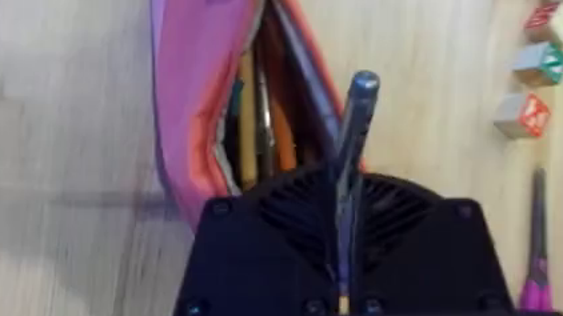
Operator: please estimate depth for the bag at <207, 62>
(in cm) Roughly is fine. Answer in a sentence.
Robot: The bag at <207, 62> appears at a camera distance of 25 cm.
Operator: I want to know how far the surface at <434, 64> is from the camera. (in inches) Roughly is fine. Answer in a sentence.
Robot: The estimated depth of the surface at <434, 64> from the camera is 15 in.
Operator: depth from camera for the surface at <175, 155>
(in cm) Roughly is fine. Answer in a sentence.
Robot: Seen from the camera, the surface at <175, 155> lies at a depth of 26 cm.
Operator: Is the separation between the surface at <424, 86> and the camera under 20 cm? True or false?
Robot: false
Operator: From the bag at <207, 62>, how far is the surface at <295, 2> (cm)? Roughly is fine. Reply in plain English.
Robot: Straight-line distance, the bag at <207, 62> to the surface at <295, 2>: 5 cm.
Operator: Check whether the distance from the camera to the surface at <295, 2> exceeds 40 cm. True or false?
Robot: false
